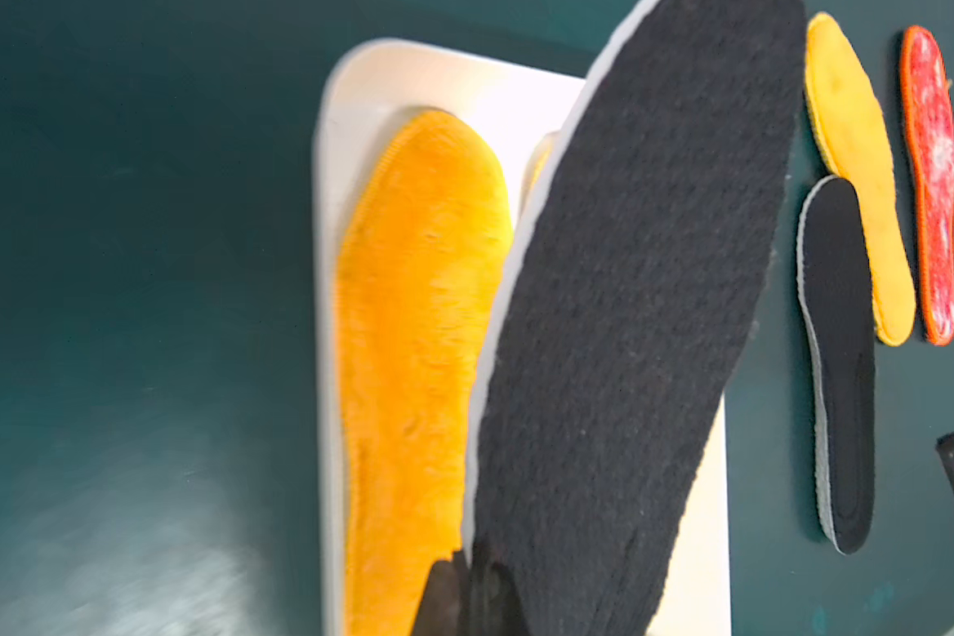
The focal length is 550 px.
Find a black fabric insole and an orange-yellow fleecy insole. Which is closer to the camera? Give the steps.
Black fabric insole: at (833, 255), depth ≈ 36.5 cm
Orange-yellow fleecy insole: at (425, 245), depth ≈ 21.0 cm
Compare the depths: 21.0 < 36.5
Closer to the camera: orange-yellow fleecy insole
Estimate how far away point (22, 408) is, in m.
0.156
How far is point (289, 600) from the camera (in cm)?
19.3
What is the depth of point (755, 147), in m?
0.117
